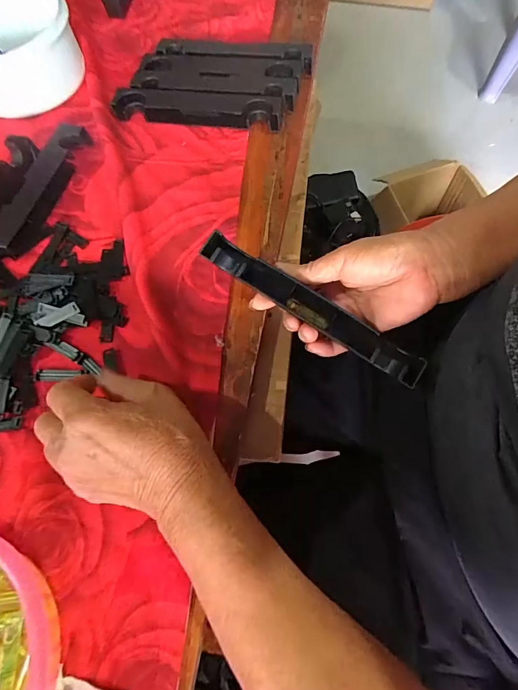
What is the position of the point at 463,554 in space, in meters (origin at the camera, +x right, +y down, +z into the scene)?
(0.143, 0.143, 0.269)

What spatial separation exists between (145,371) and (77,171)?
0.823 feet

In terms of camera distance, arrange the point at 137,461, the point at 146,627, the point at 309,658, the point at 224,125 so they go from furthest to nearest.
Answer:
1. the point at 224,125
2. the point at 146,627
3. the point at 137,461
4. the point at 309,658

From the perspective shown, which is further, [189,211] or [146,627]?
[189,211]

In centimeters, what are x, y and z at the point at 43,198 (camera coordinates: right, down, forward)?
(-22.5, -15.9, 41.0)

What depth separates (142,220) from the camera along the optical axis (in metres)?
0.39

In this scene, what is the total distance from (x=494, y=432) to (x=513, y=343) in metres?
0.06

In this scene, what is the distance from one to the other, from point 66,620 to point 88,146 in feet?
1.43

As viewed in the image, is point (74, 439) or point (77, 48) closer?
point (74, 439)

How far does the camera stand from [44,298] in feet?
1.21

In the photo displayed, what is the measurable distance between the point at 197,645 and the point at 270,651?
0.376 feet

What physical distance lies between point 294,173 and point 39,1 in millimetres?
361

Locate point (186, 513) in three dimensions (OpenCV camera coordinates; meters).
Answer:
(-0.040, 0.096, 0.243)

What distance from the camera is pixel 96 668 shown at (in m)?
0.29

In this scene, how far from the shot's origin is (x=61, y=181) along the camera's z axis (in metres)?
0.42

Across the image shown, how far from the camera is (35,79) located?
43.9 centimetres

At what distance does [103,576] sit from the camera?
0.31m

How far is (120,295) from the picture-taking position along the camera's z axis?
1.231 ft

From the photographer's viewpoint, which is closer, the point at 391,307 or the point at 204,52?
the point at 391,307

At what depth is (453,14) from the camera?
3.420 feet

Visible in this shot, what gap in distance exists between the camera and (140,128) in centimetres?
43.6

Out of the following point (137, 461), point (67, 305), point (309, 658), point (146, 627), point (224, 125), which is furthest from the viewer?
point (224, 125)

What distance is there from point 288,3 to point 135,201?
0.39 metres
